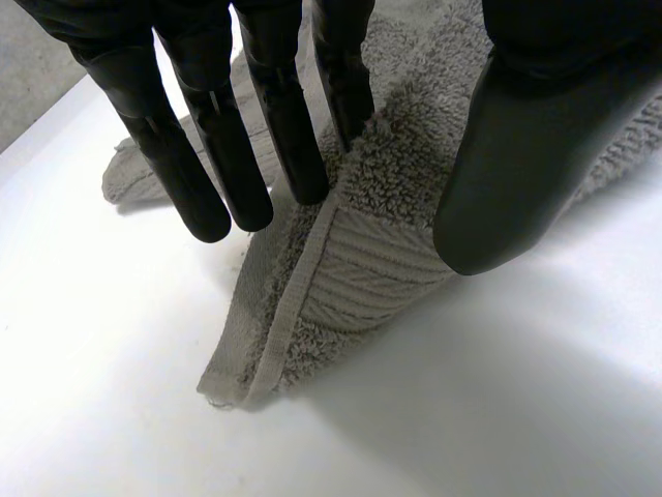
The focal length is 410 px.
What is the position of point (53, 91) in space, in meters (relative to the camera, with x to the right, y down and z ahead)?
(-0.408, -0.234, 0.588)

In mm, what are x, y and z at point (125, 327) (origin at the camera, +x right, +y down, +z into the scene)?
(-121, 44, 236)

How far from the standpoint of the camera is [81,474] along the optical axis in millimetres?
197

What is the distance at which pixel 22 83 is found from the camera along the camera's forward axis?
0.564 meters

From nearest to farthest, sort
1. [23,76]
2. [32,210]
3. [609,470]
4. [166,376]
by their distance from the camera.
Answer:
[609,470] < [166,376] < [32,210] < [23,76]

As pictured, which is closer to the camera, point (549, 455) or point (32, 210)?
point (549, 455)

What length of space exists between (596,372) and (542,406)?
23mm

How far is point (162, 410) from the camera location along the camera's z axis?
0.649 ft

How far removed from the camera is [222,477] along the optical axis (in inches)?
6.64

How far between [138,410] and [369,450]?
124mm

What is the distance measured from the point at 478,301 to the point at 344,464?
8.3 centimetres

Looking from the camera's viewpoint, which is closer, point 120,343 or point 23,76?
point 120,343

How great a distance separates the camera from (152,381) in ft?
0.687

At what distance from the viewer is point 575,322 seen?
0.153 metres

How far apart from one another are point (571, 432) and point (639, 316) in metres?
0.051

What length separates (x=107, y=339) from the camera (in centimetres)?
23.8

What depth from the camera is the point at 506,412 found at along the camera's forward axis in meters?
0.144

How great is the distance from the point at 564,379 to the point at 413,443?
59mm

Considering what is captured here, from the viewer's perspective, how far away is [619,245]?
0.534 ft

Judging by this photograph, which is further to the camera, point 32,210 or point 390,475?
point 32,210

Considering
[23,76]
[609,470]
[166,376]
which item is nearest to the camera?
[609,470]

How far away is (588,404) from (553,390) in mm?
11

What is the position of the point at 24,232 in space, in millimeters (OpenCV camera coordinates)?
(-276, -17, 361)
